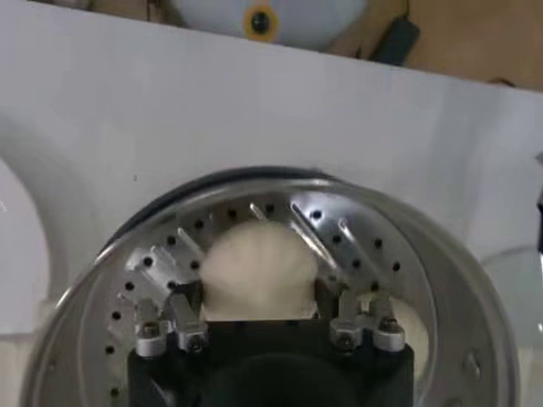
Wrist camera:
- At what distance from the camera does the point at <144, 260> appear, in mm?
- Roughly 253 millimetres
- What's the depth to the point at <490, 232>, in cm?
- Roughly 46.9 centimetres
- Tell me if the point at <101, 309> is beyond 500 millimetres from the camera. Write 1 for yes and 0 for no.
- 0
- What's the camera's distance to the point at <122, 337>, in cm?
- Roughly 26.6 centimetres
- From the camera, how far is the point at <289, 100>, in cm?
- Roughly 40.0 centimetres
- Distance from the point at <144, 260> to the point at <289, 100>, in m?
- Roughly 0.238 metres
